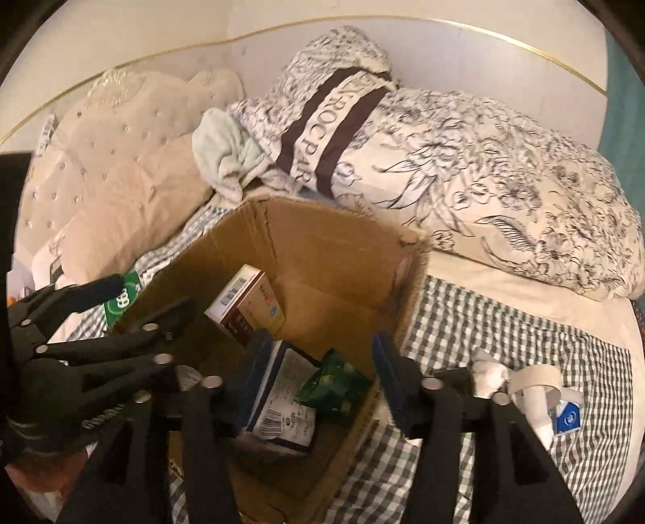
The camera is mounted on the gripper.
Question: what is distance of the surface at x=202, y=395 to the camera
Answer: 0.068 meters

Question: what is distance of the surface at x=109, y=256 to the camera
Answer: 0.336 meters

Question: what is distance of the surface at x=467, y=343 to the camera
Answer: 0.300 meters

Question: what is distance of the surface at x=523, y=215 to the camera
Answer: 0.325 meters

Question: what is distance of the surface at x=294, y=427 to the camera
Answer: 0.220 meters

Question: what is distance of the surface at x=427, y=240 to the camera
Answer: 0.223 meters

